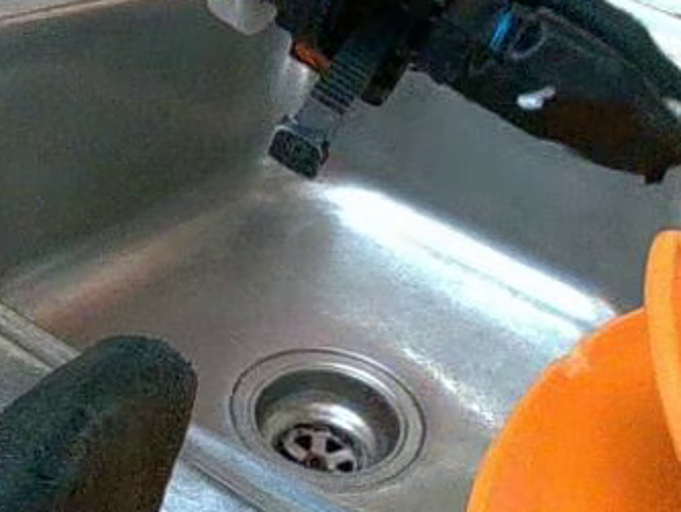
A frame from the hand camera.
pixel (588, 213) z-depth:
19.6 in
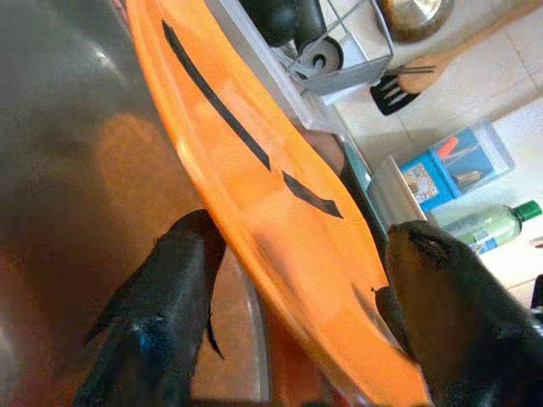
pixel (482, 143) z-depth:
24.5 in
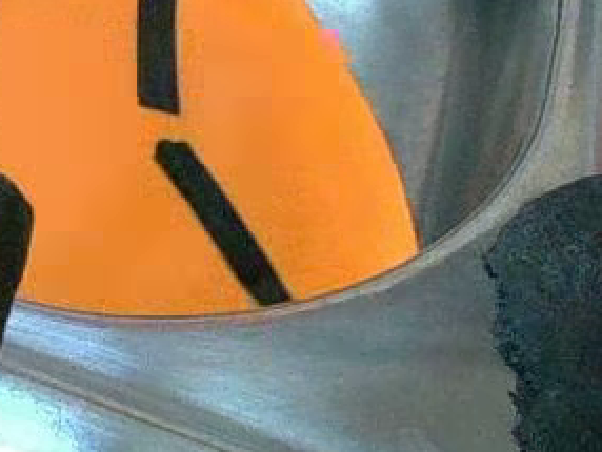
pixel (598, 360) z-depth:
3.5 in
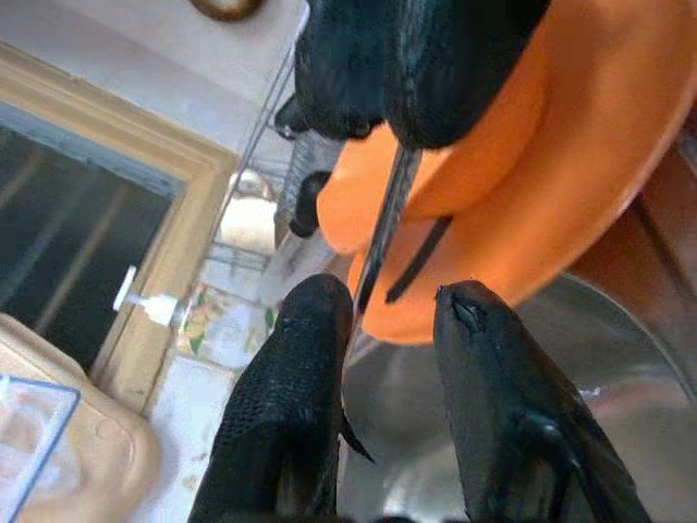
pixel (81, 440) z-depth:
16.6 in
